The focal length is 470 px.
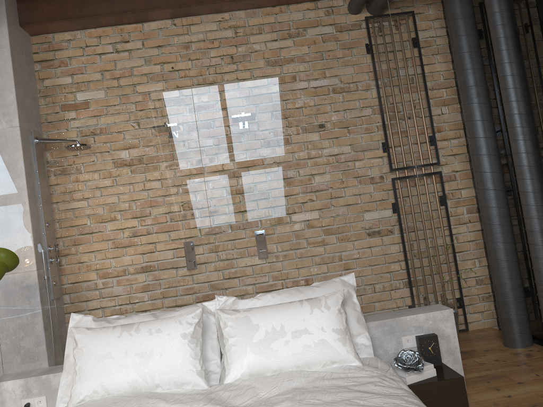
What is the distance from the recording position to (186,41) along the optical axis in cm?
314

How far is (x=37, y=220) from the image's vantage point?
301 cm

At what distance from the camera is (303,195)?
3105 mm

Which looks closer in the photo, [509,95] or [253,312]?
[253,312]

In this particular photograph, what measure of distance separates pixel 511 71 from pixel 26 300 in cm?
347

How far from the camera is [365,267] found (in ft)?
10.2

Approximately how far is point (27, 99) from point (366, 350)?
8.61 ft

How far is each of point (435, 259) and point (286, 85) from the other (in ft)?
6.63

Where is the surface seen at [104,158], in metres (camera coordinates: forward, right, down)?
(3.06, -1.09, -0.29)

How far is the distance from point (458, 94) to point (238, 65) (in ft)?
7.32

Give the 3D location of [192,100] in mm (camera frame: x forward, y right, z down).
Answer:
(3112, -525, -683)

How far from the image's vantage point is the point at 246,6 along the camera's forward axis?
10.4 feet

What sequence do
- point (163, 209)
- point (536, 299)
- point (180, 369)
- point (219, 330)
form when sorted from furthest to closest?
point (536, 299), point (163, 209), point (219, 330), point (180, 369)

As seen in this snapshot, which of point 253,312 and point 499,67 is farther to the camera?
point 499,67

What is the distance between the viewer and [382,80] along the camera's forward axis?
3183mm

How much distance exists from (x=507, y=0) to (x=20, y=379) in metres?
3.89

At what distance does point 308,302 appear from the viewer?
257cm

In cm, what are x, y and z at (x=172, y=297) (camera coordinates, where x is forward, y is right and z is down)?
(302, -64, 60)

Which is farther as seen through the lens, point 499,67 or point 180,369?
point 499,67

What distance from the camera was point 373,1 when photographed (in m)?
3.21

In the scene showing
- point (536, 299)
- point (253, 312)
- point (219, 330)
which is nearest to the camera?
point (253, 312)

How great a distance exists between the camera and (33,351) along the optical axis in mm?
2961

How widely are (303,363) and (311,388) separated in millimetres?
310
